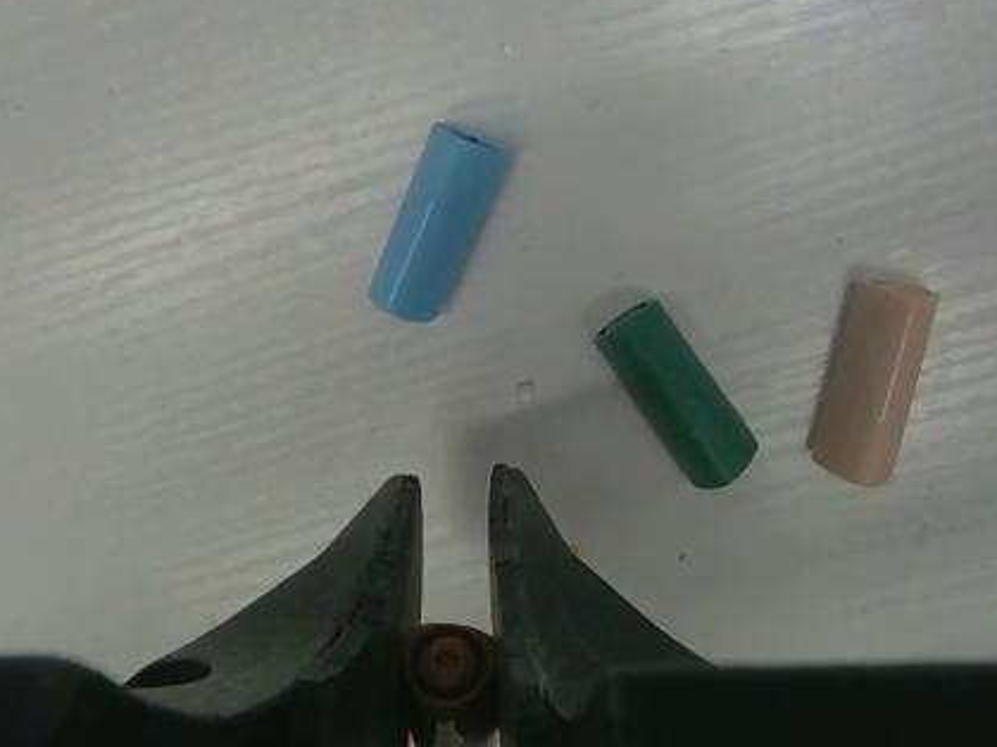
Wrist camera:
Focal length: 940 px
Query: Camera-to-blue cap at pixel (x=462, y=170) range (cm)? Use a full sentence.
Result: The distance between the lens and the blue cap at pixel (x=462, y=170) is 14.4 centimeters.
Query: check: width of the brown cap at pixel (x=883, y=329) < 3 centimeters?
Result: yes
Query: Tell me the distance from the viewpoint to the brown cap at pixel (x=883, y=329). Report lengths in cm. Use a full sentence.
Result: The brown cap at pixel (x=883, y=329) sits 14.1 centimeters from the camera.
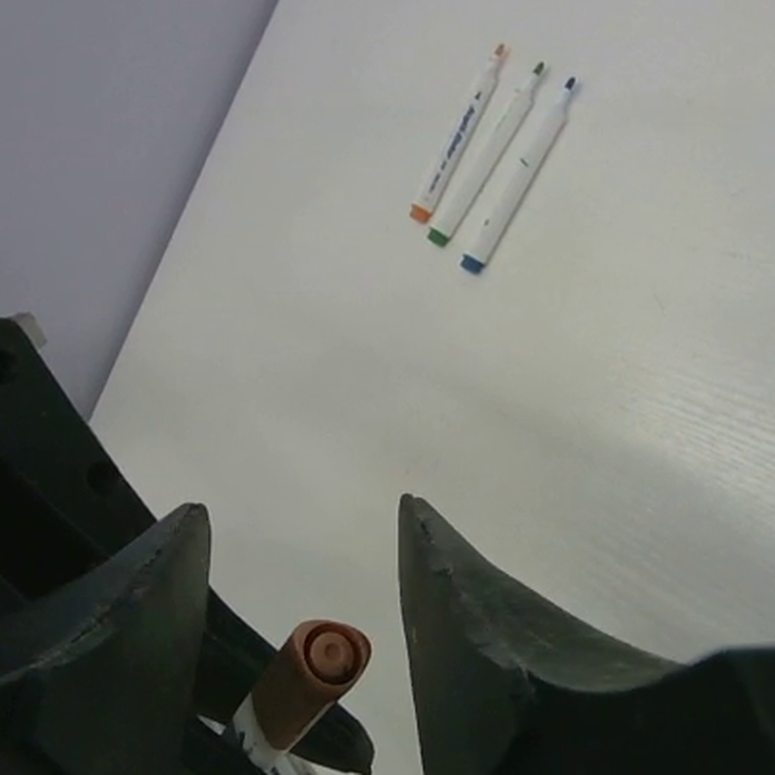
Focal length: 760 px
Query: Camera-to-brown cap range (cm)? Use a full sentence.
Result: The distance between the lens and the brown cap is 12.7 centimeters.
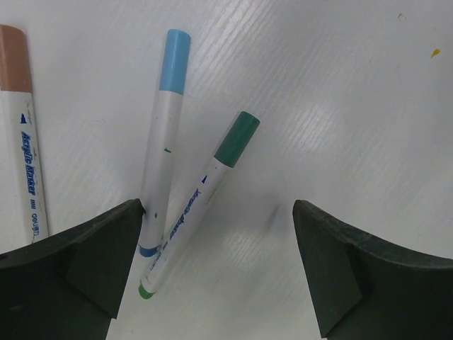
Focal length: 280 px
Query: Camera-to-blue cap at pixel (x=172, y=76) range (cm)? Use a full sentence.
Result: The distance between the lens and the blue cap at pixel (x=172, y=76) is 14.3 centimeters.
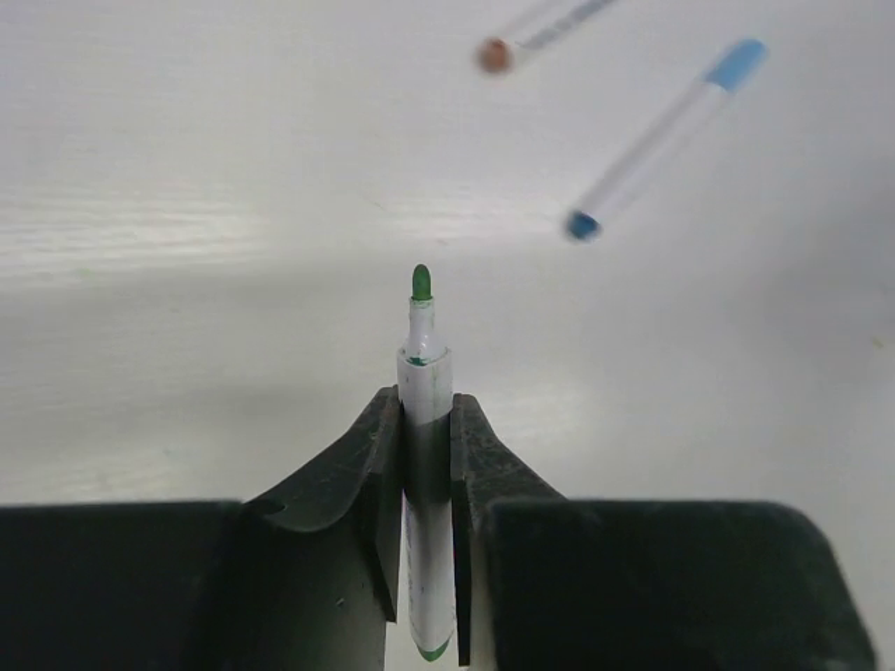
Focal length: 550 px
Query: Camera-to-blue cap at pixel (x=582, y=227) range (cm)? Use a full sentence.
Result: The distance between the lens and the blue cap at pixel (x=582, y=227) is 23.9 centimeters.
